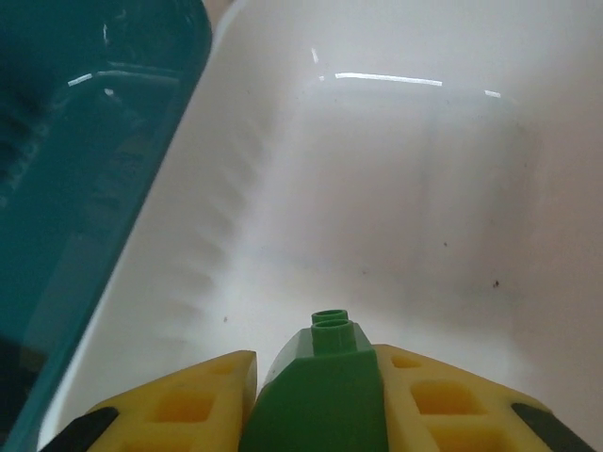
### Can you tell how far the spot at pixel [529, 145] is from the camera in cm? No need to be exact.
18 cm

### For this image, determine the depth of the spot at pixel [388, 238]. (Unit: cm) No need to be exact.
18 cm

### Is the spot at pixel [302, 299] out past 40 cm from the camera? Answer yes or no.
no

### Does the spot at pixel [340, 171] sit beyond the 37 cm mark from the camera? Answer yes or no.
no

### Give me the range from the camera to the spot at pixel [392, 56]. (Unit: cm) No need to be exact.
19 cm

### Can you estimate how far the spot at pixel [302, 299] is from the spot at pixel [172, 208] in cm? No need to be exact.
7 cm

